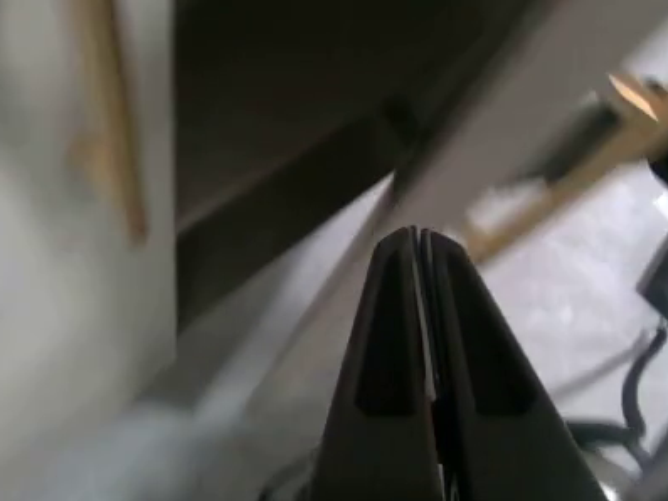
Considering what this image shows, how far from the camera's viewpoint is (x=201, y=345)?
77.6cm

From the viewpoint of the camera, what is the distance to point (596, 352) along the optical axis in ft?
2.969

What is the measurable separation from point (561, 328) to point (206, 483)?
0.608m

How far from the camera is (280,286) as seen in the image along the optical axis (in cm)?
83.8

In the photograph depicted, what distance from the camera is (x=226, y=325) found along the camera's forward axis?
79.6cm

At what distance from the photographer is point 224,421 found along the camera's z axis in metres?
0.743

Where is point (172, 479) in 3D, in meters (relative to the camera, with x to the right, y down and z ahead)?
(-0.204, 0.293, 0.702)

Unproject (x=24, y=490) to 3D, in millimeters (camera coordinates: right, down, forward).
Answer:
(-364, 284, 662)

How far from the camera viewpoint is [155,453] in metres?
0.710

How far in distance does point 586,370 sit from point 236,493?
0.592 meters

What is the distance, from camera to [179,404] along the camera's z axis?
739 millimetres

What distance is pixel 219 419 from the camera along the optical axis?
742 mm

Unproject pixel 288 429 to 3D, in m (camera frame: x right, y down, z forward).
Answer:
(-0.061, 0.248, 0.756)

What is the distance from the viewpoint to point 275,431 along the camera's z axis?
0.751 meters
